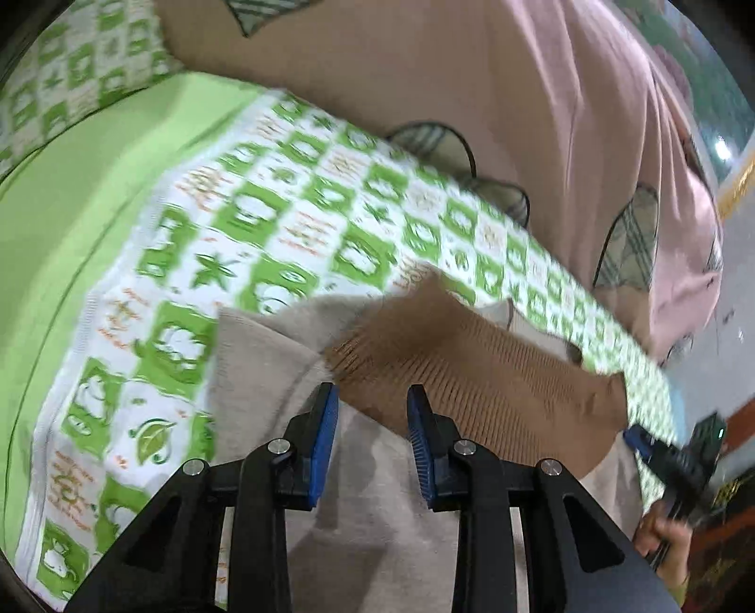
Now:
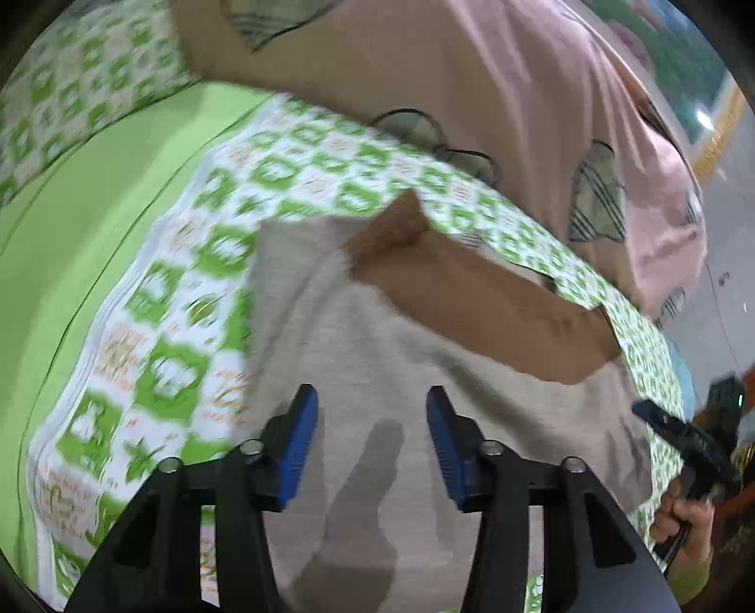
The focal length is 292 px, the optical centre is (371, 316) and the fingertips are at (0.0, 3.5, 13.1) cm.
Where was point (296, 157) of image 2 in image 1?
[283, 185]
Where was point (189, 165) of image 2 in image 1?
[138, 199]
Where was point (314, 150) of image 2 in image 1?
[310, 174]
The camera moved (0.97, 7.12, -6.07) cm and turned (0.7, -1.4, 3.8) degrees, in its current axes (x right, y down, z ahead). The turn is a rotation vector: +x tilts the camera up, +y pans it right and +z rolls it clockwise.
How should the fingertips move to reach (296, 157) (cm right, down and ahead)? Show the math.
Match in image 1: (283, 185)
Lens distortion: too large to triangulate
Estimated depth: about 25.4 cm
Right of the camera: about -7.6 cm
Down from the camera: about -15.9 cm
Offset = (right, down, depth) - fingertips = (-7.6, -15.9, 25.4) - (0.0, 3.5, 13.1) = (-7.6, -19.4, 12.3) cm
Between the fingers? no
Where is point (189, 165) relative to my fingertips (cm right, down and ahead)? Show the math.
Match in image 1: (138, 199)
Lens distortion: too large to triangulate
Estimated depth: about 19.9 cm
Right of the camera: about -16.4 cm
Down from the camera: about -13.6 cm
Offset = (right, down, depth) - fingertips = (-16.4, -13.6, 19.9) - (0.0, 3.5, 13.1) = (-16.4, -17.1, 6.8) cm
Between the fingers? no
